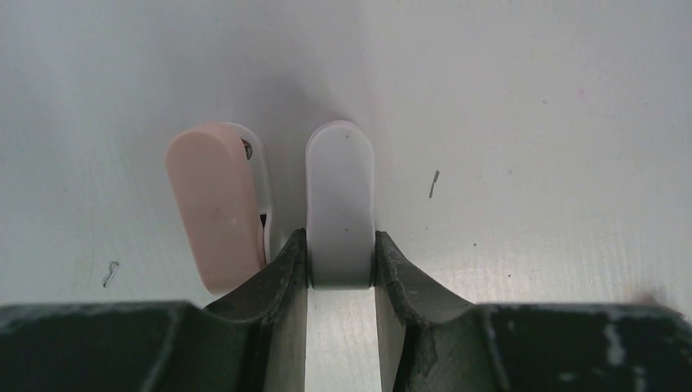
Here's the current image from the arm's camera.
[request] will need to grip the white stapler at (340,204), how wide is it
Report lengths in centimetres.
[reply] About 2.2 centimetres
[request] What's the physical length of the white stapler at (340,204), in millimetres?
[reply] About 59 millimetres
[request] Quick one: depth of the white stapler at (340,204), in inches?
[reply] About 4.6 inches
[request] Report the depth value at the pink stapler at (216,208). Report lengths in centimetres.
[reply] About 11.2 centimetres
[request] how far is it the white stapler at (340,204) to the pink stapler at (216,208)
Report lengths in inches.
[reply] About 1.6 inches
